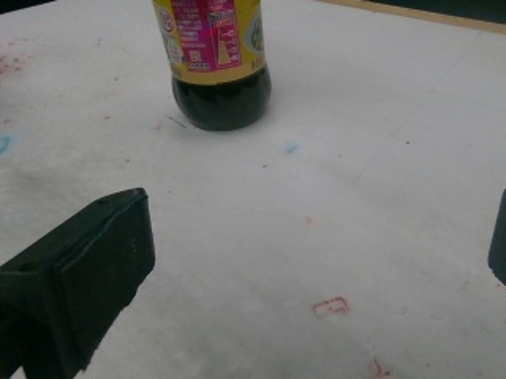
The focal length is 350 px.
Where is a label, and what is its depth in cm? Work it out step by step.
Pixel: (209, 27)
Edge pixels: (163, 42), (261, 42)
Apparent size = 261 - 163 = 98 px
Real size: about 5.7 cm
Distance = focal length * real size / apparent size = 350 * 5.7 / 98 = 20.4 cm
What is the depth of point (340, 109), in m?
0.246
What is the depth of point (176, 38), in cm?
19.3
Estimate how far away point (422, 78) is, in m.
0.278
